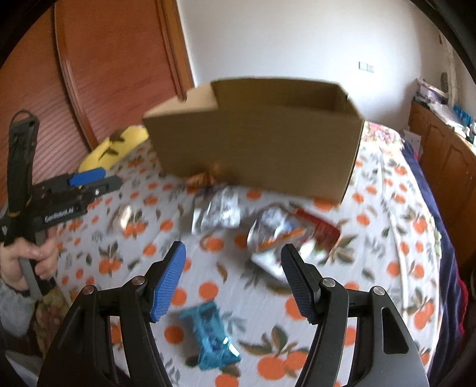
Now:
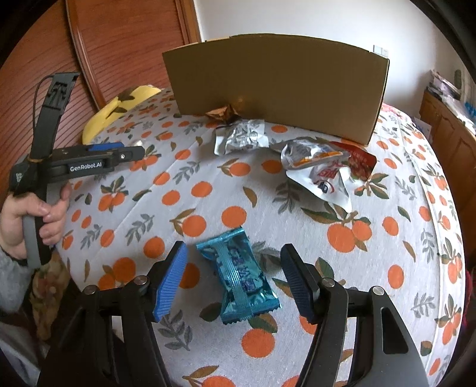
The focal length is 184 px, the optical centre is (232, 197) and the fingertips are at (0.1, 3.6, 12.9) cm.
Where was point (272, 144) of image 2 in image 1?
[244, 217]
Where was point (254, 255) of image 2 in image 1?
[223, 323]
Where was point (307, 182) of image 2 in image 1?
[269, 263]
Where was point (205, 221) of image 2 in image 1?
[186, 293]
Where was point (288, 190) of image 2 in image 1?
[254, 267]
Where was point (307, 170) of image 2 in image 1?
[270, 251]
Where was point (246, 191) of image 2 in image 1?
[219, 267]
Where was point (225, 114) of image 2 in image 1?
[203, 181]
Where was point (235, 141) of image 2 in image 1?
[209, 219]
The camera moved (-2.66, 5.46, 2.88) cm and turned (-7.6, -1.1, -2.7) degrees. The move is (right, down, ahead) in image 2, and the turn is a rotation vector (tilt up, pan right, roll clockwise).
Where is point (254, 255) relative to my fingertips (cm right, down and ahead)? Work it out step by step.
Same point in image 1: (223, 323)
Lens distortion: too large to triangulate
Depth ~ 12.8 cm
Right of the camera ~ 1.6 cm
Down from the camera ~ 4.2 cm
Offset = (right, down, depth) - fingertips = (1.6, 4.2, 12.8) - (0.1, 3.6, 12.9) = (1.5, 0.6, -0.1) cm
Would closing now pinch that exact spot? yes
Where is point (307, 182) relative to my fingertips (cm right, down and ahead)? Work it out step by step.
Same point in image 1: (269, 263)
Lens distortion: too large to triangulate
Depth ~ 14.6 cm
Right of the camera ~ 6.3 cm
Down from the camera ~ -1.2 cm
Offset = (right, down, depth) - fingertips = (6.3, -1.2, 14.6) - (0.1, 3.6, 12.9) = (6.2, -4.8, 1.7) cm
Would closing now pinch that exact spot? no
